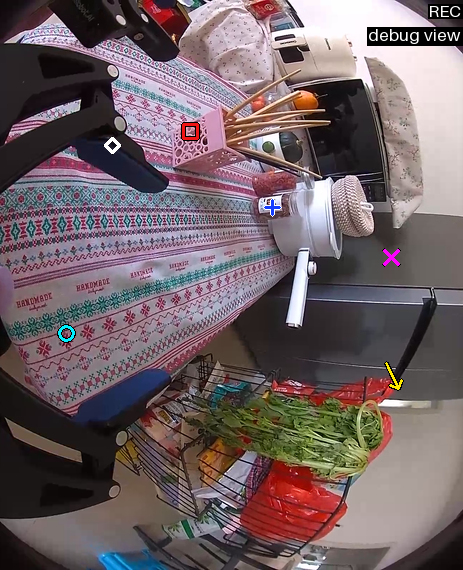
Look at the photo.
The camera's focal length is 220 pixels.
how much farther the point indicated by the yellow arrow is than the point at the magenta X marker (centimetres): 12.9
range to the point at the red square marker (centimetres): 27.0
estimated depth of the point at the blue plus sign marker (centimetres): 47.3
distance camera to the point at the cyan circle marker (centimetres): 17.7
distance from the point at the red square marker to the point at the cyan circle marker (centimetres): 31.4
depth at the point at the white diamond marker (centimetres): 6.2
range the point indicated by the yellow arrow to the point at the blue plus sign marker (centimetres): 108.5
